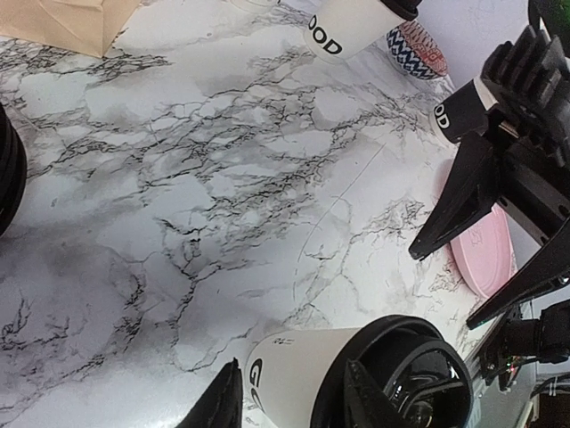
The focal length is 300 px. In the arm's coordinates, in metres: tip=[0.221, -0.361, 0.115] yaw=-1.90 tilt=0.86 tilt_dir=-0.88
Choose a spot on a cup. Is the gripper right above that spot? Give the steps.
Cup: pixel (343, 27)
Going straight down, the gripper lands at: (208, 340)
Offset right in the picture ≈ 0.096 m
Offset up in the picture ≈ 0.284 m
Picture right, in the arm's axes = (cos(yaw), sin(yaw)) = (cos(-1.90), sin(-1.90)) = (-0.323, -0.946)
Picture up, in the arm's axes = (-sin(yaw), cos(yaw)) = (0.946, -0.323)
Move = offset right * picture right + offset up * picture up = 0.096 * (-0.323, -0.946) + 0.284 * (0.946, -0.323) = (0.238, -0.183) m
Goal = tip + move = (0.221, -0.361) + (0.238, -0.183) = (0.459, -0.544) m
Length of the move = sqrt(0.238^2 + (-0.183)^2) = 0.300 m
Lined up (within 0.02 m)? 0.300 >= 0.02, so no
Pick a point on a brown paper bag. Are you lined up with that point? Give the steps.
Brown paper bag: pixel (80, 26)
Going straight down, the gripper lands at: (208, 340)
Offset right in the picture ≈ -0.126 m
Offset up in the picture ≈ 0.200 m
Picture right, in the arm's axes = (cos(yaw), sin(yaw)) = (cos(-1.90), sin(-1.90)) = (-0.323, -0.946)
Picture up, in the arm's axes = (-sin(yaw), cos(yaw)) = (0.946, -0.323)
Move = offset right * picture right + offset up * picture up = -0.126 * (-0.323, -0.946) + 0.200 * (0.946, -0.323) = (0.230, 0.055) m
Goal = tip + move = (0.221, -0.361) + (0.230, 0.055) = (0.451, -0.306) m
Length of the move = sqrt(0.230^2 + 0.055^2) = 0.236 m
Lined up (within 0.02 m)? 0.236 >= 0.02, so no
